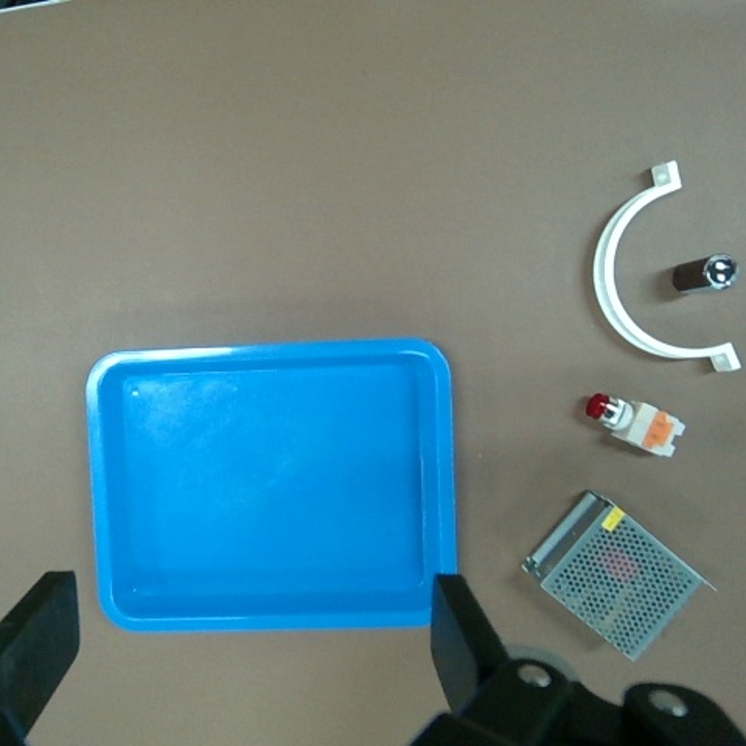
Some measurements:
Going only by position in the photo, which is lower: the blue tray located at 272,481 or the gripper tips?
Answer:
The gripper tips.
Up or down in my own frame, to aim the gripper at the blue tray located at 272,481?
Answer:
Down.
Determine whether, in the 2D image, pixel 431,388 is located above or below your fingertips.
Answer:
Above.
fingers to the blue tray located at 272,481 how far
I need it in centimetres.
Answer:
41.7 cm.
